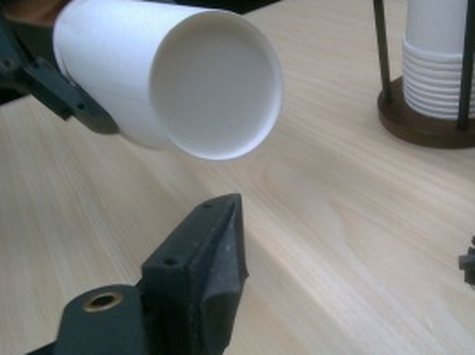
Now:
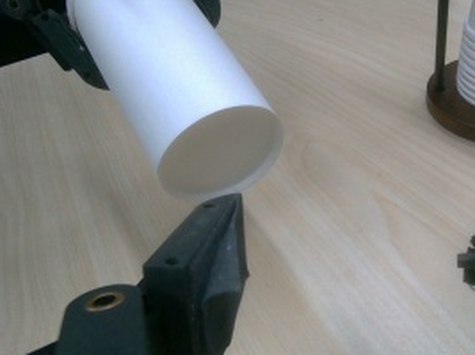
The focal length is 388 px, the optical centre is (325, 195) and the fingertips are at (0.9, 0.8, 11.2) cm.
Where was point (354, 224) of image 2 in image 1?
[312, 231]
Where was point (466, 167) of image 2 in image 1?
[417, 170]
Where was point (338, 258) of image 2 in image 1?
[297, 262]
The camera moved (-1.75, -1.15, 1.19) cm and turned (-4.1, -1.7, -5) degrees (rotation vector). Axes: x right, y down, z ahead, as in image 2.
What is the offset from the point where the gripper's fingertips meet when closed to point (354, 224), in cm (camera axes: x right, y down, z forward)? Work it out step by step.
In image 1: (312, 231)
Lens distortion: small
Without the rotation = (312, 231) rotated by (4.1, 1.7, 5) degrees = (322, 202)
Shift in x = 322 − 354 = -32 px
Pixels from centre = 322 − 325 = -3 px
Depth = (focal length × move right − pixels from centre × move ahead) / shift = (388 × (-1.75) − (-3) × 1.19) / (-32) = (-679 − (-3.57)) / (-32) = -675.43 / (-32) = 21.1 cm
Right of the camera = (x − centre x) × depth / focal length = (354 − 325) × 21.1 / 388 = 1.6 cm
Down from the camera = (y − centre y) × depth / focal length = (224 − 195) × 21.1 / 388 = 1.6 cm
From the fingertips = (right, down, depth) − fingertips = (1.6, 1.6, 21.1) − (0.9, 0.8, 11.2) = (0.7, 0.8, 9.9) cm
Is that point where the fingertips would close? no
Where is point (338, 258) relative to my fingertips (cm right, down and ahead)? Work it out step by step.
In image 1: (297, 262)
Lens distortion: small
Without the rotation = (297, 262) rotated by (4.1, 1.7, 5) degrees = (304, 231)
Shift in x = 304 − 338 = -34 px
Pixels from centre = 304 − 325 = -21 px
Depth = (focal length × move right − pixels from centre × move ahead) / shift = (388 × (-1.75) − (-21) × 1.19) / (-34) = (-679 − (-24.99)) / (-34) = -654.01 / (-34) = 19.2 cm
Right of the camera = (x − centre x) × depth / focal length = (338 − 325) × 19.2 / 388 = 0.6 cm
Down from the camera = (y − centre y) × depth / focal length = (258 − 195) × 19.2 / 388 = 3.1 cm
From the fingertips = (right, down, depth) − fingertips = (0.6, 3.1, 19.2) − (0.9, 0.8, 11.2) = (-0.3, 2.3, 8.0) cm
Is that point where the fingertips would close? no
